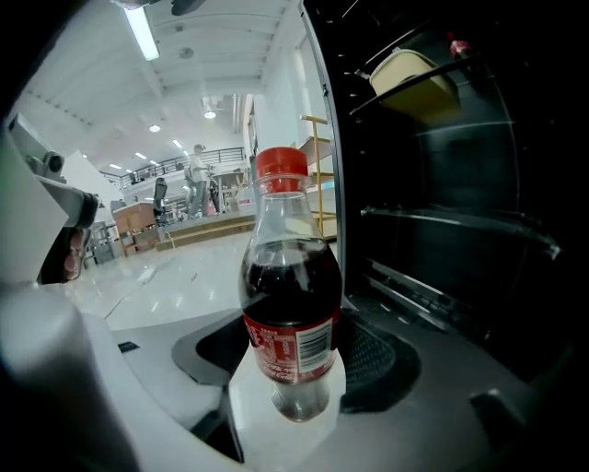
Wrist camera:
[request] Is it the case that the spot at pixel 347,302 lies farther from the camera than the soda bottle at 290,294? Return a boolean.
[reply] True
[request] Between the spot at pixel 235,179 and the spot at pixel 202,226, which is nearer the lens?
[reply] The spot at pixel 202,226
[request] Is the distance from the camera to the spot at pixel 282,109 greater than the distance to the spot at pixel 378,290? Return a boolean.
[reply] True
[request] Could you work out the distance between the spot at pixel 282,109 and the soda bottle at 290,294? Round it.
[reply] 2.34 m
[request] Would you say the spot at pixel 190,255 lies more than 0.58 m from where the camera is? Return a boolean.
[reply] True
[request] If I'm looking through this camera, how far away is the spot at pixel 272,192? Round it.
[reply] 0.08 m
